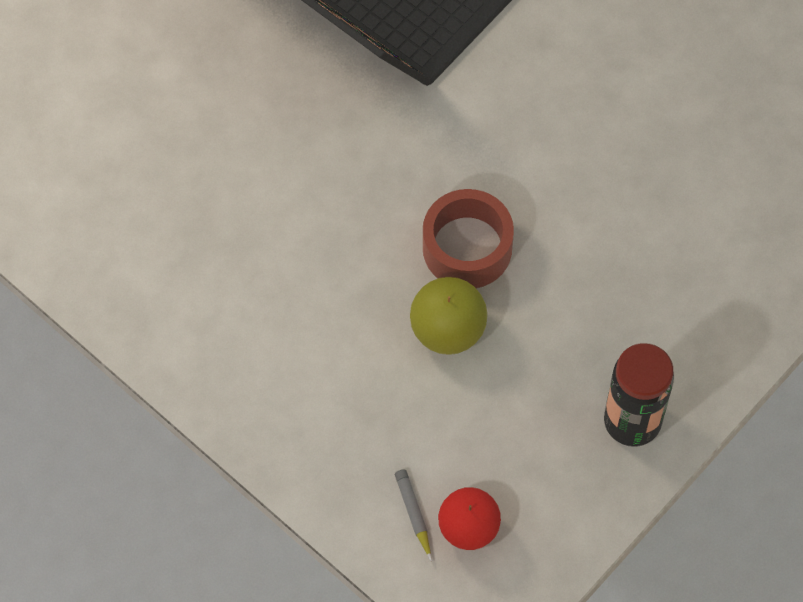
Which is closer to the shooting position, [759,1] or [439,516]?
[439,516]

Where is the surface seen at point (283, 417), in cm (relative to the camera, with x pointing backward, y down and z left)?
(-238.9, 12.6, 12.7)

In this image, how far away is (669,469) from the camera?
92.96 inches

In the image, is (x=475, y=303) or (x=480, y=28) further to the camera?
(x=480, y=28)

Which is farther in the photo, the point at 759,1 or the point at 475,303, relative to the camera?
the point at 759,1

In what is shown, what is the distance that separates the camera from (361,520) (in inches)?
92.17

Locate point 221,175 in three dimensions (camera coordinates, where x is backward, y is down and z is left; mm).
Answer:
(-2509, -142, 204)

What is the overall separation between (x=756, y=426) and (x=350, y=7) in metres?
1.01

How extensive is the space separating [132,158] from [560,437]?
0.58 metres

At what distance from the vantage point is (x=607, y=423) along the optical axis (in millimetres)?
2358

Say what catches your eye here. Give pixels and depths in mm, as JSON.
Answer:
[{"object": "marker", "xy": [413, 509], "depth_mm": 2331}, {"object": "jar", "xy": [638, 395], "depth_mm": 2239}]

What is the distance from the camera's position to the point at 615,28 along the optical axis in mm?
2582

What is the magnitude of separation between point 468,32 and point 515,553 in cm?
62.6

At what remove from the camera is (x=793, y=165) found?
250.8 centimetres

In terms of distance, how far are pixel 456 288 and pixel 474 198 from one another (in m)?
0.12

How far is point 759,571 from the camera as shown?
123.33 inches

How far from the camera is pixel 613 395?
2.29m

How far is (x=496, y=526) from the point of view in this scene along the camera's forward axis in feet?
7.52
